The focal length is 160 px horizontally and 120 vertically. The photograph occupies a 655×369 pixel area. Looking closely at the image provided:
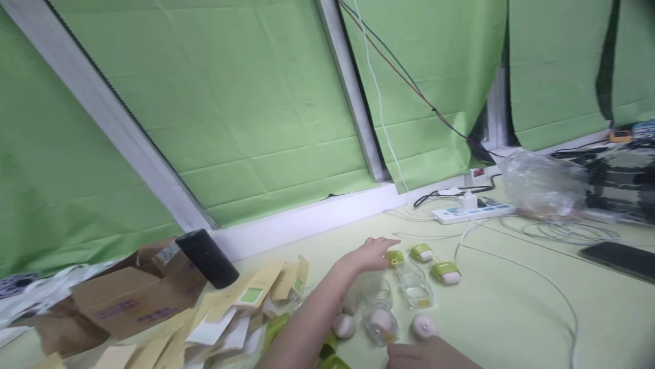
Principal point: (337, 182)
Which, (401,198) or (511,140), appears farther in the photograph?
(511,140)

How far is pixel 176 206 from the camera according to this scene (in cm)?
57.0

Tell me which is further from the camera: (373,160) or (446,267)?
(373,160)

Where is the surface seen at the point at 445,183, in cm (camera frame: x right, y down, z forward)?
(50.8, 0.5, 76.8)

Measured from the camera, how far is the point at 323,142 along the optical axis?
677 mm

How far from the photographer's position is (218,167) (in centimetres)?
61.4

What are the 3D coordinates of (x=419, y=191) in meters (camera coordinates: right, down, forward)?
(0.364, 0.050, 0.724)

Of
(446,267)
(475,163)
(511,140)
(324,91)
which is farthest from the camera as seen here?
(511,140)

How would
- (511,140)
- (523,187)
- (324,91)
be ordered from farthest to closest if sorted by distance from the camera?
(511,140)
(324,91)
(523,187)

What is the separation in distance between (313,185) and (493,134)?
101.4cm

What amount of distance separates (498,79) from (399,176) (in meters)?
0.777

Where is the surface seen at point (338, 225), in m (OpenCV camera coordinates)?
(0.008, 0.233, 0.673)

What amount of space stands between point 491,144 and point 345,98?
2.864 feet

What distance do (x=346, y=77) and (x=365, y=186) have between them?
0.551 meters

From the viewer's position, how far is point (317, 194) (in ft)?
2.230

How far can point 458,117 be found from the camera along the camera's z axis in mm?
773

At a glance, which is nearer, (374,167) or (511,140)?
(374,167)

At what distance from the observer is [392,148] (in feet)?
2.153

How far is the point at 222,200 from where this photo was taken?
635 millimetres

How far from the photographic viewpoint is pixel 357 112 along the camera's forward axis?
0.641 meters

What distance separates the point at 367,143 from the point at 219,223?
0.737 metres

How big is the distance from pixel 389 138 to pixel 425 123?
195 millimetres

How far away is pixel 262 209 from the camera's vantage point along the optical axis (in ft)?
2.176
